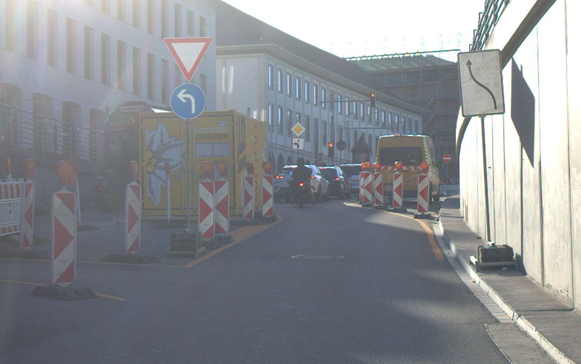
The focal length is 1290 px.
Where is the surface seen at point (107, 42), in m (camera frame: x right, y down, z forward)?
(-9.21, -6.98, 64.85)

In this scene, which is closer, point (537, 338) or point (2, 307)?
point (537, 338)

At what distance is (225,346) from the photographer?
10.6 meters

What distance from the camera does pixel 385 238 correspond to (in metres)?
26.0

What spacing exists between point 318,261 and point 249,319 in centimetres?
751

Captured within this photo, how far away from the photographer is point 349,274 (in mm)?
17868

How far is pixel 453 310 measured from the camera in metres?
13.4

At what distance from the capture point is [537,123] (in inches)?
615

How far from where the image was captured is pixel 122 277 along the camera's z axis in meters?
17.2

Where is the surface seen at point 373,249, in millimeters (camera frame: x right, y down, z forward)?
(1464, 1191, 22738)

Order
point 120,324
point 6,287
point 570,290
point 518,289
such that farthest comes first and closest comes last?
point 6,287 > point 518,289 > point 570,290 > point 120,324

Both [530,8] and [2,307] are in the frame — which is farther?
[530,8]

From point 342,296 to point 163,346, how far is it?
4339mm

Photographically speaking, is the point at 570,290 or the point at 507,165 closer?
the point at 570,290

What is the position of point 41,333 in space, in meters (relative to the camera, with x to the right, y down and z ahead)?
(-2.19, 1.33, 11.38)

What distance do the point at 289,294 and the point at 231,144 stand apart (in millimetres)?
17174

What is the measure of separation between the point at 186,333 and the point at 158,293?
3603mm

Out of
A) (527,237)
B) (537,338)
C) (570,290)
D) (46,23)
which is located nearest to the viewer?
(537,338)

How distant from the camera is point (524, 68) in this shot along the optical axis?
56.8 ft

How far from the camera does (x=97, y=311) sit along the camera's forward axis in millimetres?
13109

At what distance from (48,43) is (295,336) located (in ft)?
158

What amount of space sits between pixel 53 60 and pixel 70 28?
2780mm

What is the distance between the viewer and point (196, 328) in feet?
38.7
